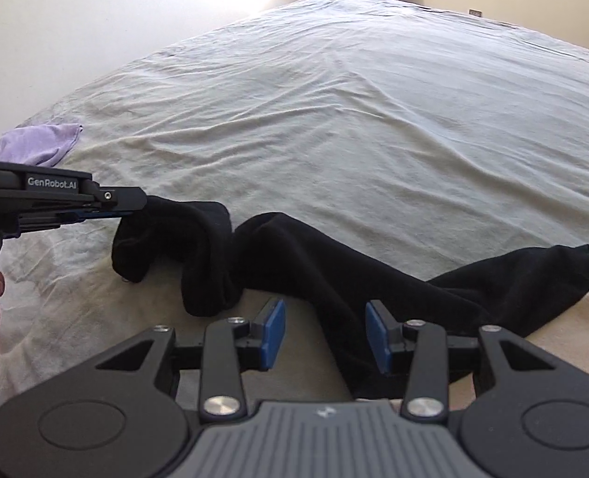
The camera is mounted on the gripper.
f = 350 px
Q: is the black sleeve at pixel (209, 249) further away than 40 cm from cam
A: nope
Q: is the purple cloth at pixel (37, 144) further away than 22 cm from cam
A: yep
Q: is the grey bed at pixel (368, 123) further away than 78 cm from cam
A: nope
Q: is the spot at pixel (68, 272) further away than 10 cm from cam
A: yep
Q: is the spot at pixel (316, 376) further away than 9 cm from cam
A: yep
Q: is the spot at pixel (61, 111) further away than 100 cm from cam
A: nope
